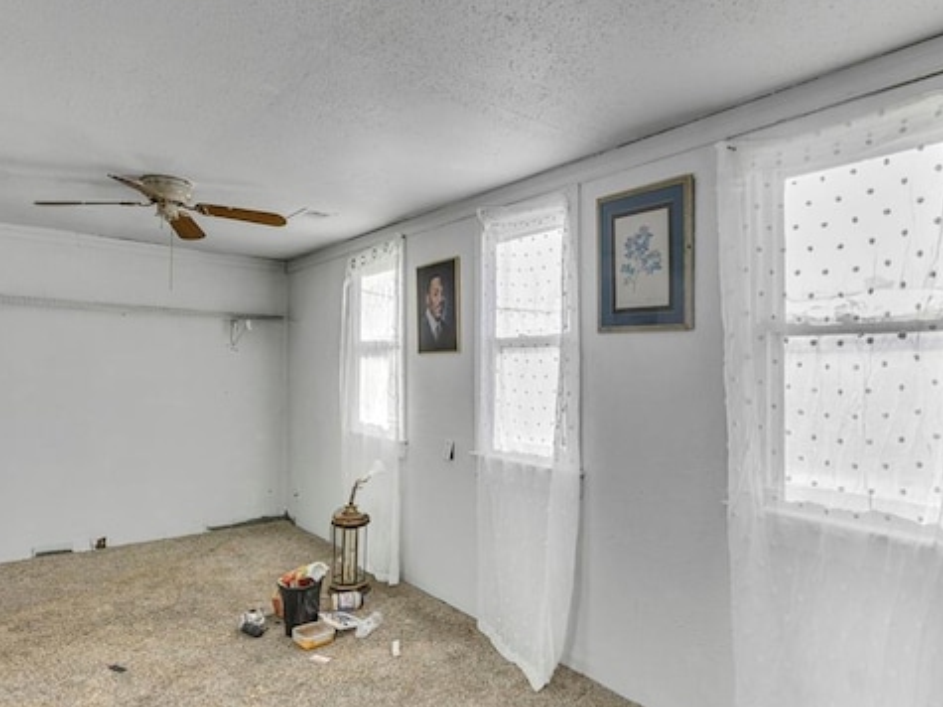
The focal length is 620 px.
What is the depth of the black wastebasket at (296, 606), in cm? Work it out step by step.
Edges: (291, 586), (291, 637)
True size ~ 27.1 cm
Size in the image = 637 - 586 = 51 px
Depth = focal length * true size / size in the image = 620 * 27.1 / 51 = 329.5 cm
